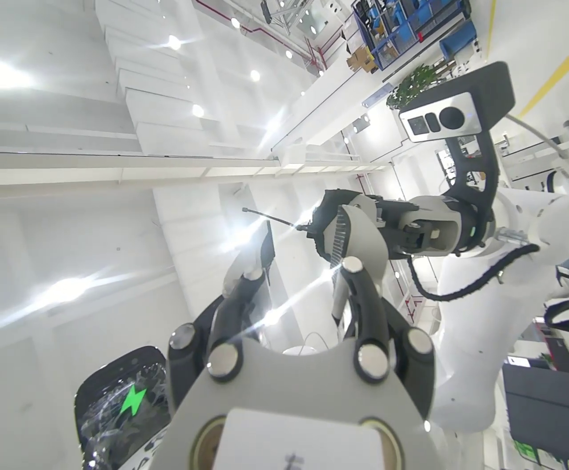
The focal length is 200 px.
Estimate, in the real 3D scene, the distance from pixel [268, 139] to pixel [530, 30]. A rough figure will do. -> Roughly 17 feet in a straight line.
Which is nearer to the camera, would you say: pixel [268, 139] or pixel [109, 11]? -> The closer one is pixel [109, 11].
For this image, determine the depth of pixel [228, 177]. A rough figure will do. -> It's roughly 17 feet from the lens.
